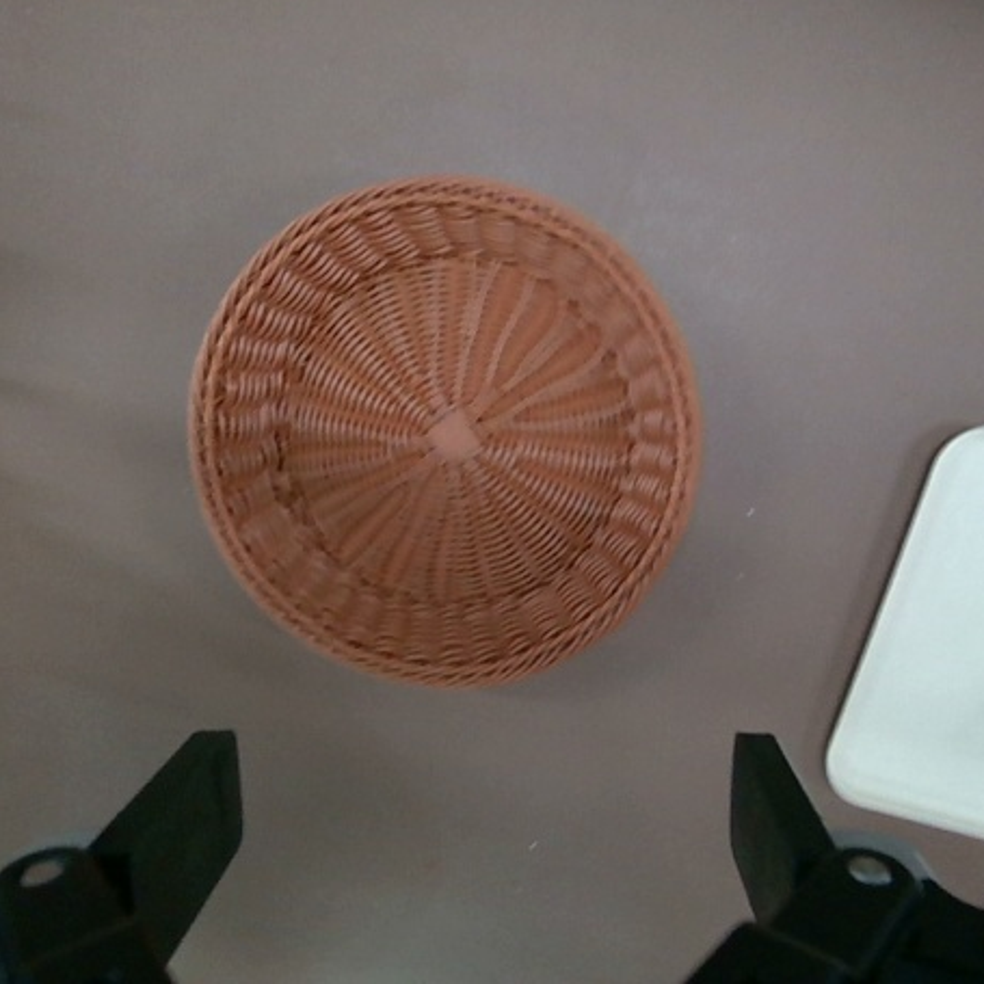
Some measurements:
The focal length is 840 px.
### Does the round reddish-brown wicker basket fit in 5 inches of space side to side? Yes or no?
No.

